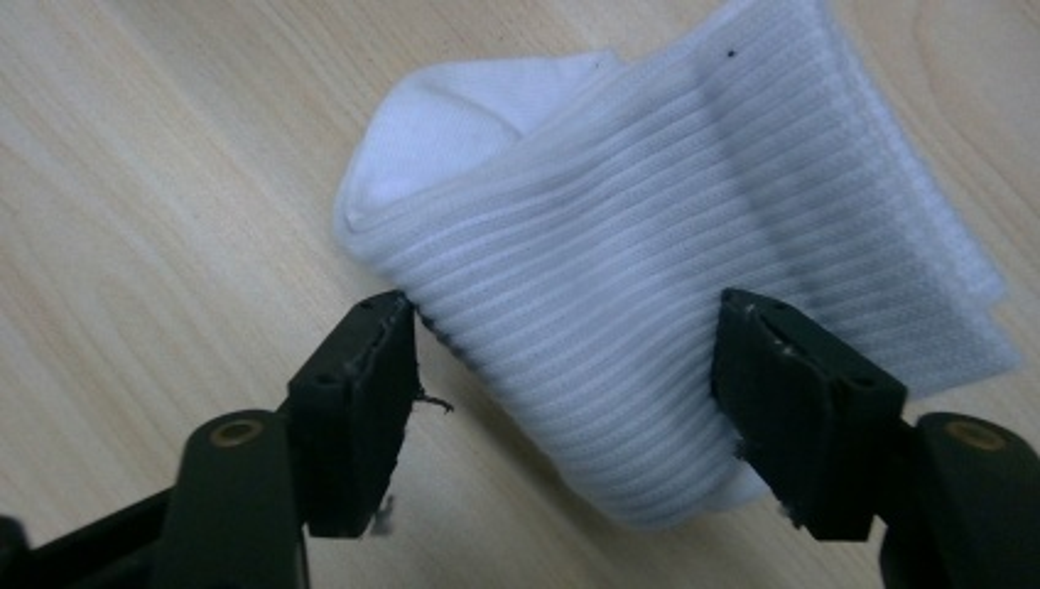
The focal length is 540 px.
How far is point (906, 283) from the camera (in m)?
0.095
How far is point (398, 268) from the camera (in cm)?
8.1
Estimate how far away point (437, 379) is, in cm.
12.4
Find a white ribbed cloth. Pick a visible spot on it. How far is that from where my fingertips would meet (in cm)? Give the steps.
Where the fingertips would meet: at (561, 325), depth ≈ 11.2 cm
White ribbed cloth: at (575, 190), depth ≈ 9.6 cm
Forward = object depth − fingertip depth = 9.6 − 11.2 = -1.6 cm
Right of the fingertips ≈ 0.1 cm
Down from the fingertips ≈ -2.5 cm
Total distance = √(forward² + right² + down²) = √((-1.6)² + 0.1² + (-2.5)²) = 3.0 cm
